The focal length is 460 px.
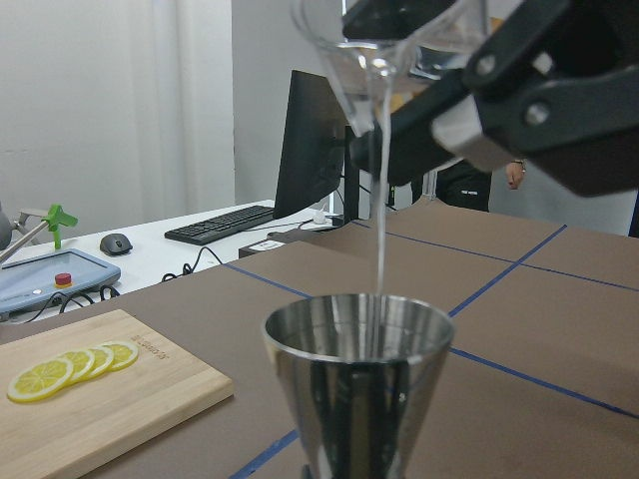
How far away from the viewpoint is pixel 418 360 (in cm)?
17.0

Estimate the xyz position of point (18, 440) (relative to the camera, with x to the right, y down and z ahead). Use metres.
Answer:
(-0.248, 0.163, 0.379)

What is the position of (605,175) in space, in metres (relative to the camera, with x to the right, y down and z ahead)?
(0.056, -0.013, 0.090)

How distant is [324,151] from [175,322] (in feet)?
2.289

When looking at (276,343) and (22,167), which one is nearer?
(276,343)

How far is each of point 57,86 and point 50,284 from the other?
6.019 feet

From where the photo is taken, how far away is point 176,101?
2644 mm

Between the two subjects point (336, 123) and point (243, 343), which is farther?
point (336, 123)

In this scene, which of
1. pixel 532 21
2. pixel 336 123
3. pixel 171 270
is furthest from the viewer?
pixel 336 123

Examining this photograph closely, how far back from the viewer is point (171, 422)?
1.386 ft

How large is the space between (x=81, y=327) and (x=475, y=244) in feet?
2.569

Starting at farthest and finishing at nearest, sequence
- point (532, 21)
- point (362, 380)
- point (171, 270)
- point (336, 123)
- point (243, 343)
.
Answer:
point (336, 123) > point (171, 270) > point (243, 343) > point (362, 380) > point (532, 21)

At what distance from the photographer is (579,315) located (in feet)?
2.251

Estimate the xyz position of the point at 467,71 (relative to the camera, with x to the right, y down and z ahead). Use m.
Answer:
(0.033, -0.038, 0.103)

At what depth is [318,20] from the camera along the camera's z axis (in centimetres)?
12.8

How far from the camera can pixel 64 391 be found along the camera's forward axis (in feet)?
1.451

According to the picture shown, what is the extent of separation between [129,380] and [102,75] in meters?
2.467

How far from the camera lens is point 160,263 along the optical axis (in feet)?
3.698

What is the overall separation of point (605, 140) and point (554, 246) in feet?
3.443

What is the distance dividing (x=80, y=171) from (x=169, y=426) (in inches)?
95.71

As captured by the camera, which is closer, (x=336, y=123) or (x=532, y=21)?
(x=532, y=21)

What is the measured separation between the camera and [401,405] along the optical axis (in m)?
0.185

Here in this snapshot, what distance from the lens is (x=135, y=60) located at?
8.458 feet
